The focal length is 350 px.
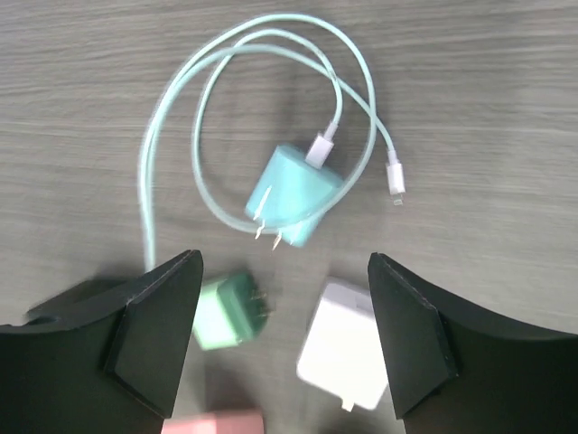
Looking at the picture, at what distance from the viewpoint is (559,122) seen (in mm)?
167

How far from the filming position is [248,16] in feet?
0.63

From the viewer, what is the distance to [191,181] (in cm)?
23.3

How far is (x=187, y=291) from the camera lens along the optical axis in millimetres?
130

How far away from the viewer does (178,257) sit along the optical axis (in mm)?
132

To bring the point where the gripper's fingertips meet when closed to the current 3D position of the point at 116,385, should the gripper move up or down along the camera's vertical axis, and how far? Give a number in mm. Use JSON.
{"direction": "down", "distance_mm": 20}

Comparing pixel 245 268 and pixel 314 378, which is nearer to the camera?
pixel 314 378

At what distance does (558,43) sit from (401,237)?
0.12 metres

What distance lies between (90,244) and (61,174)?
0.06 metres

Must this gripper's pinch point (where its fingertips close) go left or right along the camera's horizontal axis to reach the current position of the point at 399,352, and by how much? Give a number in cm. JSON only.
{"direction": "right", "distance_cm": 3.6}

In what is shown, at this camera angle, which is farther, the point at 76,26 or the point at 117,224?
the point at 117,224

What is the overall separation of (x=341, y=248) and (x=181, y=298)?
0.12 m

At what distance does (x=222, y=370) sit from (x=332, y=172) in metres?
0.18

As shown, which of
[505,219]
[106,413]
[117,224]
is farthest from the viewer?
[117,224]

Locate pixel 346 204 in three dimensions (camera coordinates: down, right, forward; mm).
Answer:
(-7, 33, 208)

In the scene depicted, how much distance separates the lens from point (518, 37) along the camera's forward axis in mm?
162

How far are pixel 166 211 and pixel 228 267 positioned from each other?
0.190 ft

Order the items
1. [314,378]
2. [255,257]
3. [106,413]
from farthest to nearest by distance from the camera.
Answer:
[255,257], [314,378], [106,413]

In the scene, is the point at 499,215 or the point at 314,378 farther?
the point at 314,378

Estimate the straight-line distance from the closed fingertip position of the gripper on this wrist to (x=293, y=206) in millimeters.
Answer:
47

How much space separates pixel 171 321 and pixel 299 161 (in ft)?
0.34

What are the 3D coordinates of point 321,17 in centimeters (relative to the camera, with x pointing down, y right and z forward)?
(-10.4, 1.6, 18.3)

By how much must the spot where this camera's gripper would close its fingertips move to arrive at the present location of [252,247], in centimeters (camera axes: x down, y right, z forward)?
(0.2, -2.2, 8.5)

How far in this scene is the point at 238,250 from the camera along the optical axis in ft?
0.78

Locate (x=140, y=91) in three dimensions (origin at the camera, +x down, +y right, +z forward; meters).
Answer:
(-0.080, -0.096, 0.225)

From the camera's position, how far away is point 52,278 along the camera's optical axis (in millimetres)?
299

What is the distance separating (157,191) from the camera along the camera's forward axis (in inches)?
9.56
